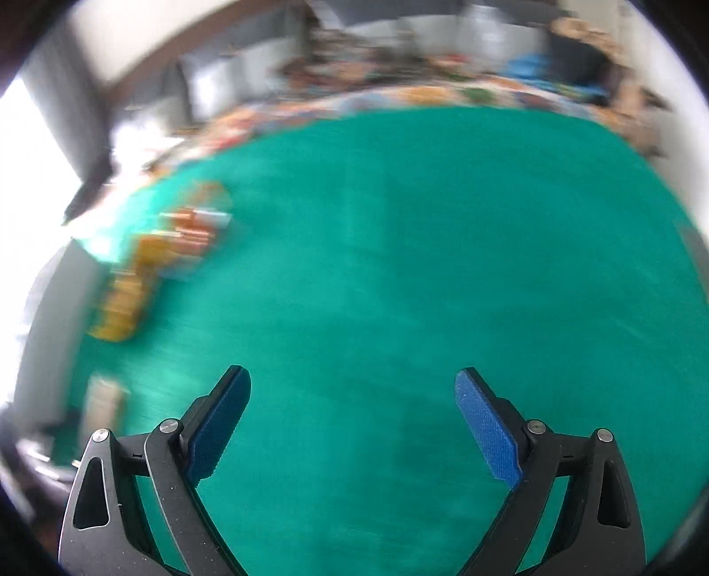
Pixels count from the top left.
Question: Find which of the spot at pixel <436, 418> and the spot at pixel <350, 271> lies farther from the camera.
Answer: The spot at pixel <350, 271>

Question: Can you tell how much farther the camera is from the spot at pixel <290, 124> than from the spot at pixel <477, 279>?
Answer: Approx. 17.9 inches

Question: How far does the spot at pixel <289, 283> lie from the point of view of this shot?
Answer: Approx. 8.1 inches

